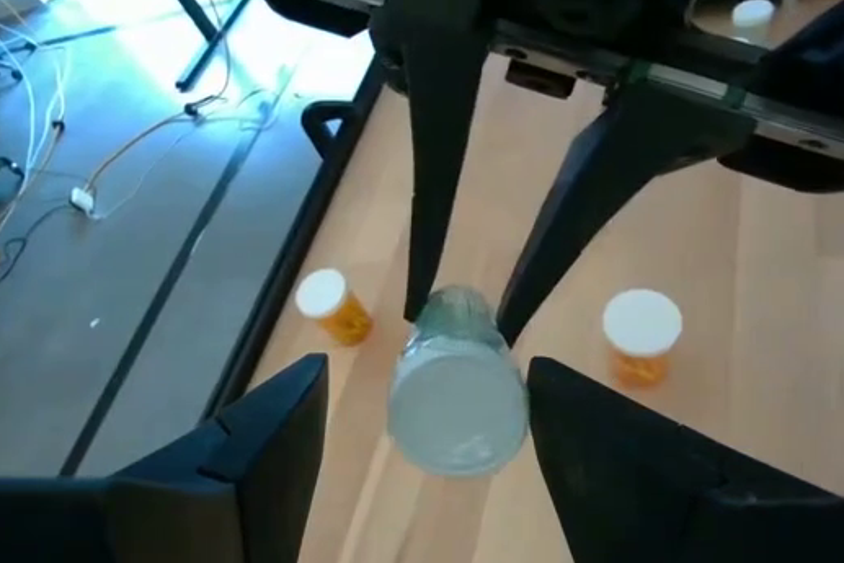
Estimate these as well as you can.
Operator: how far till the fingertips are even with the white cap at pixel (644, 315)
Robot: 20.9 cm.
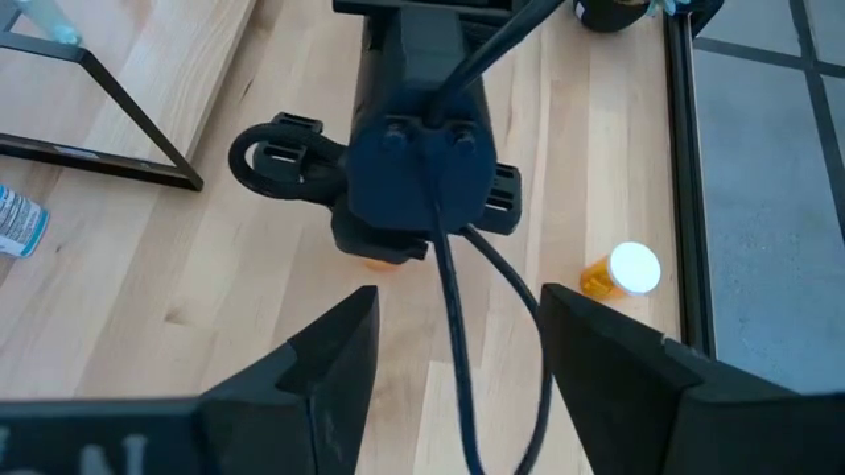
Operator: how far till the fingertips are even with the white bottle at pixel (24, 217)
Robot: 24.5 cm.
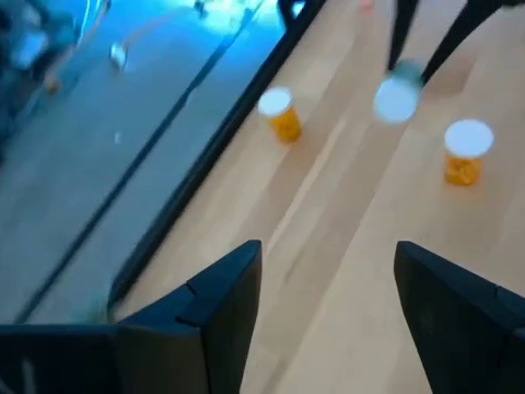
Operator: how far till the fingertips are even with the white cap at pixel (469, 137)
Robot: 26.2 cm.
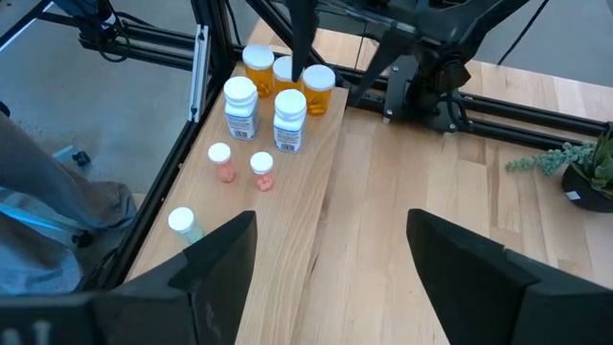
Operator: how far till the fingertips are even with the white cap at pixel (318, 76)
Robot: 35.7 cm.
